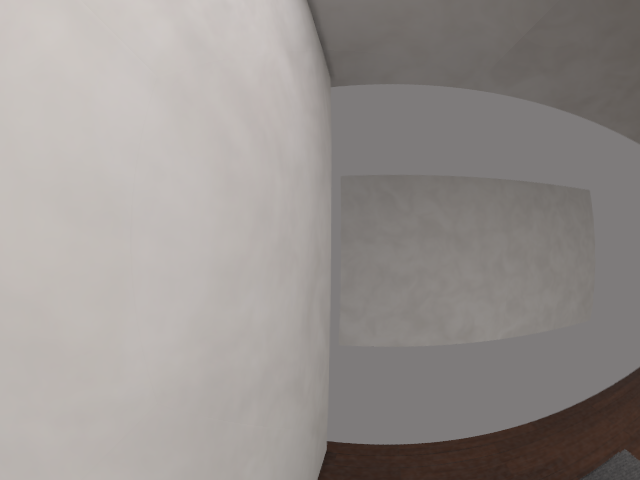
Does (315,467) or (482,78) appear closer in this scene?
(315,467)

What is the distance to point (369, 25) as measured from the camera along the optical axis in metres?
0.942

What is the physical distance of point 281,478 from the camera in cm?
48.8

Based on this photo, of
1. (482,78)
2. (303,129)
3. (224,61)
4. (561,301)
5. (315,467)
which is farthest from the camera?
(561,301)

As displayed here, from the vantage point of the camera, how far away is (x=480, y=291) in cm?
317.3

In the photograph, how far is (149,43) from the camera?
6.24 inches

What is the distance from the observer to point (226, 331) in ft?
1.155

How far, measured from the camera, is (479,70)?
1.111m

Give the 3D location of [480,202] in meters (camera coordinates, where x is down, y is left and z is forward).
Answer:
(-0.603, -2.579, 3.259)

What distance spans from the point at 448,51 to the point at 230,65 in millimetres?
1469

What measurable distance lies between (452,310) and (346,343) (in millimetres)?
1752

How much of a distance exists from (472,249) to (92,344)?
404.8 centimetres

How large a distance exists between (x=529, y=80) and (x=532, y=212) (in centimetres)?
302.4

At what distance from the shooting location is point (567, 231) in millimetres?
2804

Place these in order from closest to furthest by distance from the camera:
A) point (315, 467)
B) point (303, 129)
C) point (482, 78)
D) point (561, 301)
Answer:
point (303, 129) < point (315, 467) < point (482, 78) < point (561, 301)

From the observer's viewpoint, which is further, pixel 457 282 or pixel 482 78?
pixel 457 282

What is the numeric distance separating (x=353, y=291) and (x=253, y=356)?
10.741 ft

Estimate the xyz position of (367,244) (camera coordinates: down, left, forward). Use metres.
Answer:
(0.068, -0.718, 3.602)

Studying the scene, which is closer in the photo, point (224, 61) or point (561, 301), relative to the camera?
point (224, 61)

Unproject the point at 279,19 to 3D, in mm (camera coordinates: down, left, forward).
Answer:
(-664, 122, 505)

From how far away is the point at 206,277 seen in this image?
1.025ft

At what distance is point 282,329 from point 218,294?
31.0 cm

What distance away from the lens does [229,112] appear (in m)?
0.350
